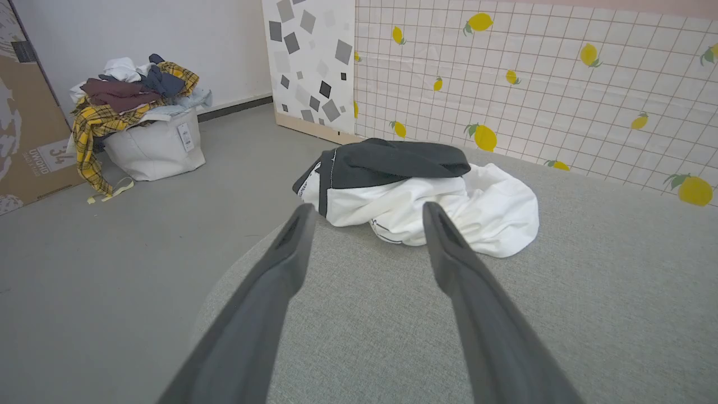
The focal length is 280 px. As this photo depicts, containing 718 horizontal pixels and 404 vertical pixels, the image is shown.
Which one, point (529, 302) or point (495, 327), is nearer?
point (495, 327)

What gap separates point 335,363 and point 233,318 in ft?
0.613

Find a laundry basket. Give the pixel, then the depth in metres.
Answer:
[145,134], 1.007 metres

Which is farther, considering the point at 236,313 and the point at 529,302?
the point at 529,302

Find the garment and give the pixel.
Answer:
(427, 197)

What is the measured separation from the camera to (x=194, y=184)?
1.138 meters

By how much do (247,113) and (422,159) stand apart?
185.9 cm

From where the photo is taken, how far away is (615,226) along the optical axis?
32.0 cm

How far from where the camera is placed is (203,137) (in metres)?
1.530

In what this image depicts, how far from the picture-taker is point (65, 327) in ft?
2.038

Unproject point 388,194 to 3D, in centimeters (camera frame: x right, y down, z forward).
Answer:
(3.2, 0.4, 27.8)

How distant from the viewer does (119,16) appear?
119.2cm

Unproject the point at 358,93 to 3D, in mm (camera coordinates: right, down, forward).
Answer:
(8, -425, 1206)

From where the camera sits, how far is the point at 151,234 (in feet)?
2.922

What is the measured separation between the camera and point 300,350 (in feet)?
0.737

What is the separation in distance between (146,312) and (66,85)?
115.6cm

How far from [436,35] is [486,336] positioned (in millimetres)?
1054

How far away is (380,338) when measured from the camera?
0.226m

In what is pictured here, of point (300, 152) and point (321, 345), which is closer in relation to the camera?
point (321, 345)
